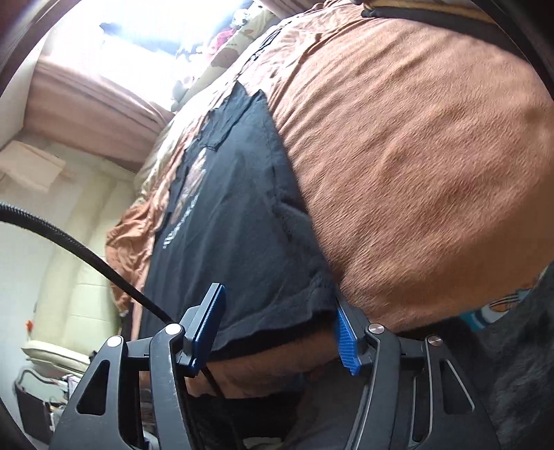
I need to know if the surface at (99, 315) is closer than 90 in to the camera. (yes/no)
Yes.
How far does the camera sit from the surface at (410, 148)? Tell me briefly.
Depth: 4.3 in.
Between the surface at (385, 348) and the surface at (349, 312), what's the distance? Tell me briefly.
~1.1 in
camera to the surface at (211, 327) longer than camera to the surface at (385, 348)? (yes/no)
Yes.
Which object, the surface at (349, 312) or the surface at (168, 67), has more distance to the camera? Tell me briefly.
Looks like the surface at (168, 67).
Find the distance between the surface at (349, 363) and the camera. Tell me briefly.
Depth: 2.8 in.
What is the true 3D distance from the surface at (349, 363) to the surface at (168, 67)? Tell me briefly.
Approximately 88.4 in.
